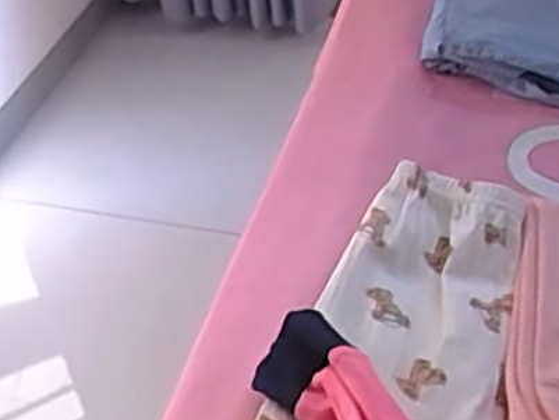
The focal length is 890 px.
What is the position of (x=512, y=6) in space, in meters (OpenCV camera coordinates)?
(0.224, -0.196, 0.854)

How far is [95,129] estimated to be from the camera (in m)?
1.572

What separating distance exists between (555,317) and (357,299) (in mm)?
135

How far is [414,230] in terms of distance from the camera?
0.660 m

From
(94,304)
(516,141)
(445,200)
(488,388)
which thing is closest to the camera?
(488,388)

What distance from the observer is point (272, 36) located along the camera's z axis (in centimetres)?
168.3

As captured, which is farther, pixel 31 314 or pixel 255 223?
pixel 31 314

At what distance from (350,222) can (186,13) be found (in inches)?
45.92

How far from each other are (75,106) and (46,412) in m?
0.639

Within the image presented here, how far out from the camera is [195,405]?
0.597 metres

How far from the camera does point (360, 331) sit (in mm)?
610

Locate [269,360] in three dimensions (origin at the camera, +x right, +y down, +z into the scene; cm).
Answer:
(-0.6, 9.8, 58.1)

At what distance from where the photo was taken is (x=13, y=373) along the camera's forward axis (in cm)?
170.8

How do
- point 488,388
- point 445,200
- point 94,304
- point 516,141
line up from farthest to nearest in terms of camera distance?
point 94,304
point 516,141
point 445,200
point 488,388

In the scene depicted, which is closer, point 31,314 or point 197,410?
point 197,410

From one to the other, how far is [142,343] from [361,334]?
1.076 m

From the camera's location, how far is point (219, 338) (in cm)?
63.7

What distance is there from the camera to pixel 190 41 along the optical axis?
1.685 metres

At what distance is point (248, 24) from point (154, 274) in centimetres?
53.7

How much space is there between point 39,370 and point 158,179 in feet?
1.801

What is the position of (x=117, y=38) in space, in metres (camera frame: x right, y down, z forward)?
(-0.310, -0.329, 1.713)

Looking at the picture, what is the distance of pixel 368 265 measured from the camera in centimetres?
64.1

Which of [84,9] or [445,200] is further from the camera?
[84,9]
